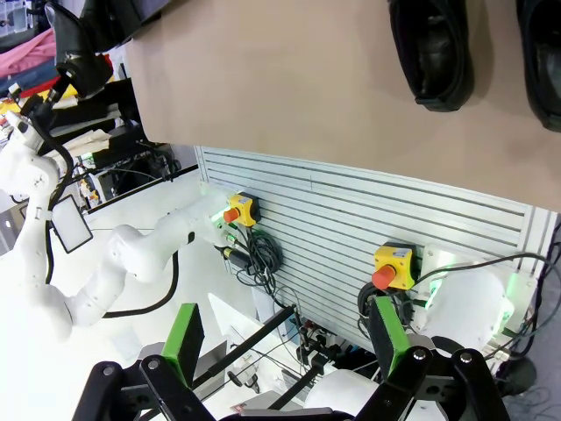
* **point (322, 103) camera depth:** 46.5 cm
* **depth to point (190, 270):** 172.0 cm
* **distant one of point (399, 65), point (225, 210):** Point (225, 210)
